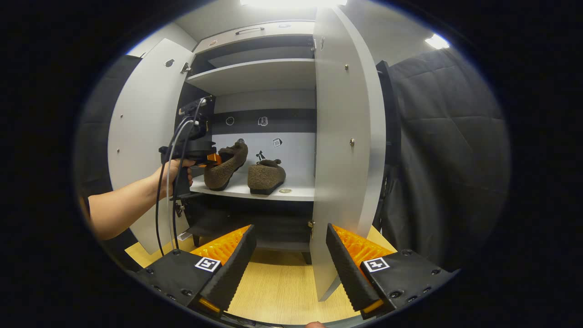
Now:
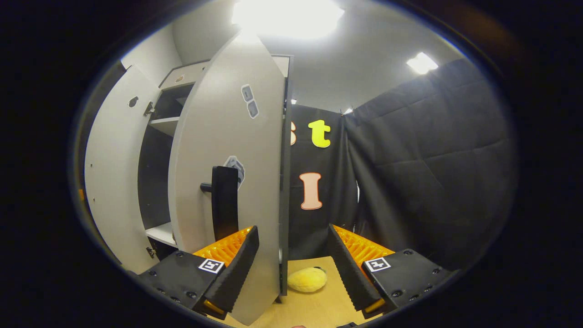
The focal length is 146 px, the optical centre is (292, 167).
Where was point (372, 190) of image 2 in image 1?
[405, 145]
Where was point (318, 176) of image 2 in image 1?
hidden
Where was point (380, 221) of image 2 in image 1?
[412, 179]
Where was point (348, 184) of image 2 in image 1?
hidden
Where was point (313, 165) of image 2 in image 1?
hidden
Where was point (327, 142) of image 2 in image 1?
hidden
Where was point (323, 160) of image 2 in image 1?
hidden
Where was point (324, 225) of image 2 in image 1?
hidden
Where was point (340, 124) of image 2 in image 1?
hidden
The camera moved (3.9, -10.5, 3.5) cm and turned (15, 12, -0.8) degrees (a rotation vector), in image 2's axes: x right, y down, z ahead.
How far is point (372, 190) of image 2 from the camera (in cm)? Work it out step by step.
In image 1: (405, 145)
Lens distortion: too large to triangulate
Depth by eye ~ 86.6 cm
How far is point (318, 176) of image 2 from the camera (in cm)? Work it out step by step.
In image 1: hidden, so can't triangulate
Depth by eye ~ 111.0 cm
